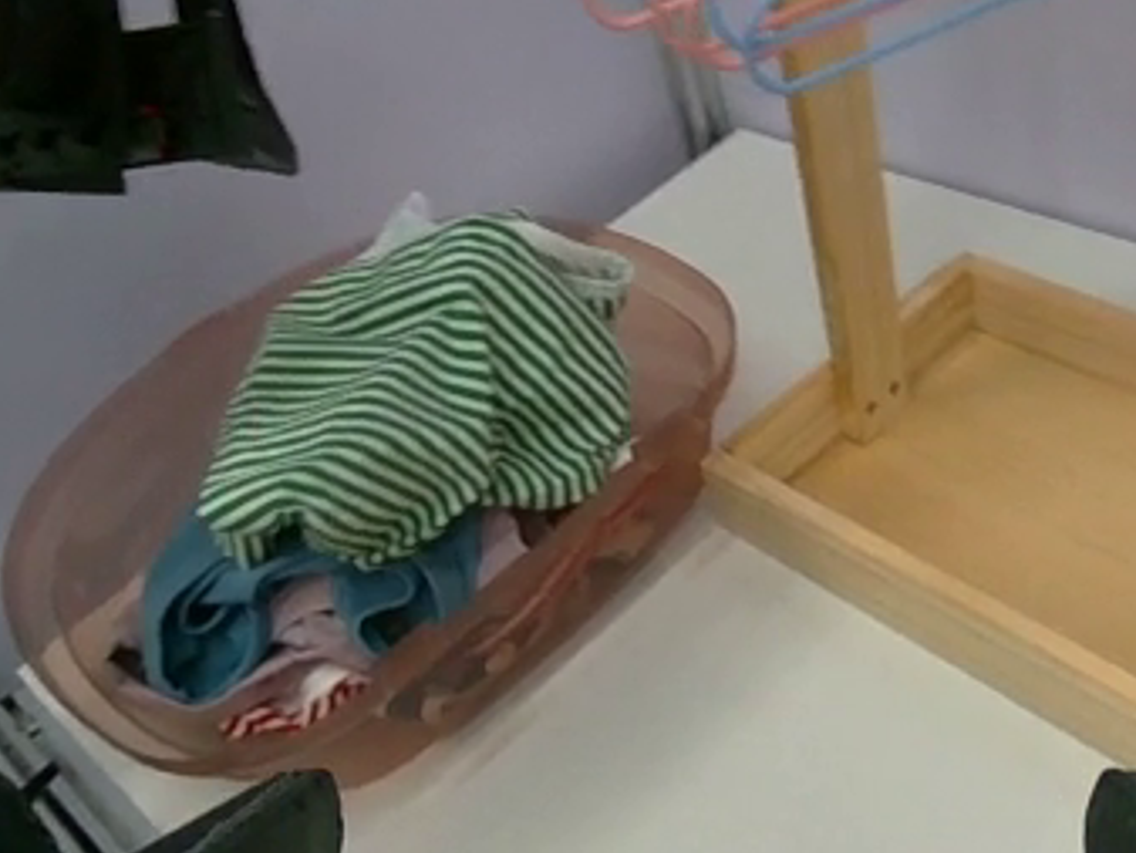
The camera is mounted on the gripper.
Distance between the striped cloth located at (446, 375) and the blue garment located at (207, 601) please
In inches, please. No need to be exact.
Around 8 inches
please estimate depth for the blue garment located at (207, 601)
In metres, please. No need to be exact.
Around 0.71 metres
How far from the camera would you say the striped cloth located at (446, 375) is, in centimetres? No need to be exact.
Around 64 centimetres
